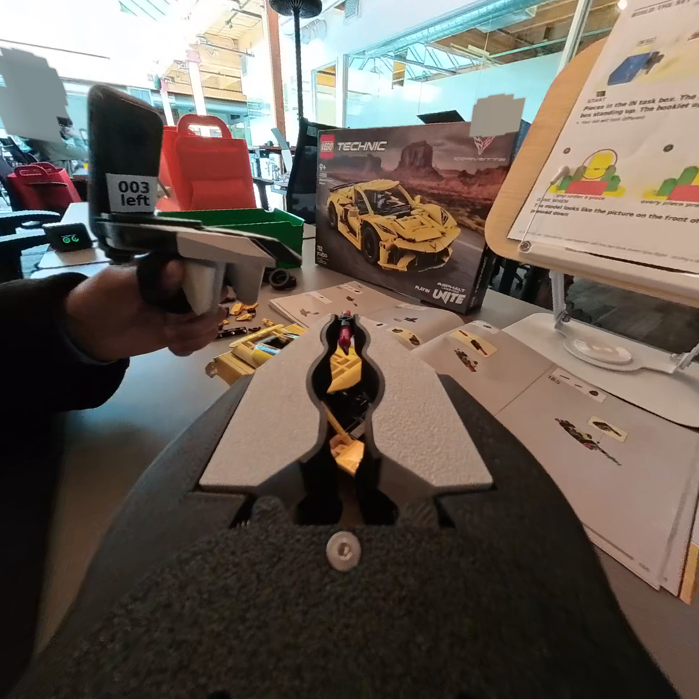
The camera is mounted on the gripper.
depth check: the small red plastic pin at 344,333 vs the spot at pixel 35,281, which is farther
Answer in a sentence. -> The more distant is the spot at pixel 35,281.
From where this photo was taken, how far away is the spot at pixel 203,501? Tell me briefly. -> About 2.4 inches.
Estimate the distance from the camera to the spot at pixel 364,510. Answer in a sentence. -> It's roughly 8.2 inches from the lens.
I'd like the distance from the camera to the spot at pixel 517,329. Answer in a sentence. -> It's roughly 17.6 inches from the lens.
Please tell me the depth of the spot at pixel 587,4 as seen from the camera. Answer in a sentence. -> It's roughly 102.0 inches from the lens.
Depth to the spot at pixel 688,244, please. Answer in a sentence. -> It's roughly 10.0 inches from the lens.
Tell me the distance from the viewpoint to the spot at pixel 652,86. Tell me briefly. -> Looks like 11.1 inches.
